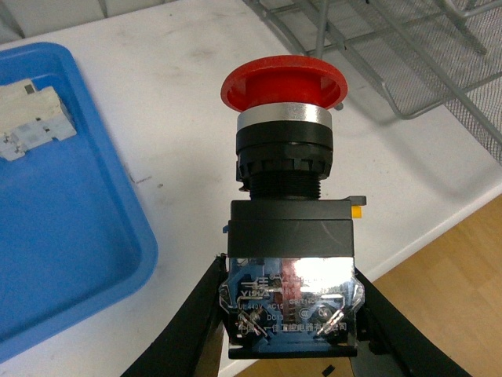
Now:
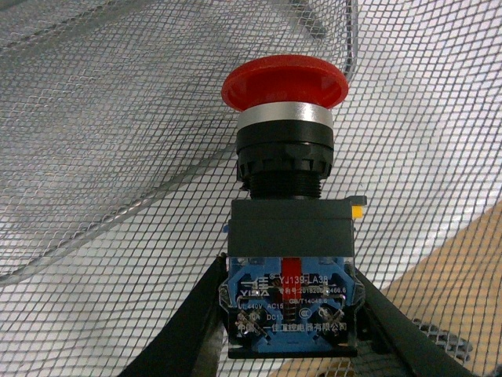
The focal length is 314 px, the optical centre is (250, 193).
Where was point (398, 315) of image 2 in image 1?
on the gripper
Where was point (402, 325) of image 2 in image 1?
on the gripper
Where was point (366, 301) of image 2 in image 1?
on the gripper
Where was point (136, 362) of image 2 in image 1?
on the gripper
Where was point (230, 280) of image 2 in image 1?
on the gripper
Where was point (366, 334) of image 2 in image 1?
on the gripper
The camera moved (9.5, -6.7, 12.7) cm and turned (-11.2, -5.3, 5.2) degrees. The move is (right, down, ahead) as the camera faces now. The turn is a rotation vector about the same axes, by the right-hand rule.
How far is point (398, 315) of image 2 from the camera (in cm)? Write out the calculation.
Same point in image 1: it moves with the camera, so can't triangulate
Depth ≈ 7.5 cm
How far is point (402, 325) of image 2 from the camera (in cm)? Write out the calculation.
Same point in image 1: it moves with the camera, so can't triangulate
Depth ≈ 7.2 cm
